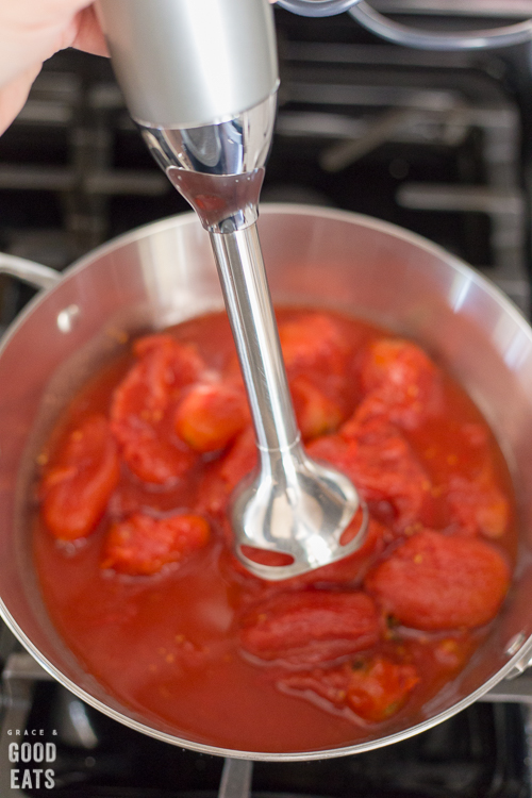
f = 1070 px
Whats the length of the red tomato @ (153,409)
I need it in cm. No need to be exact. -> 8 centimetres.
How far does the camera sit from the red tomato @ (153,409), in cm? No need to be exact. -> The red tomato @ (153,409) sits about 55 centimetres away.
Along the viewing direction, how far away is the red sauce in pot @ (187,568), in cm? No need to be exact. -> 50 centimetres.
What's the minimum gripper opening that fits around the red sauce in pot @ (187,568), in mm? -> Maybe 225 millimetres.
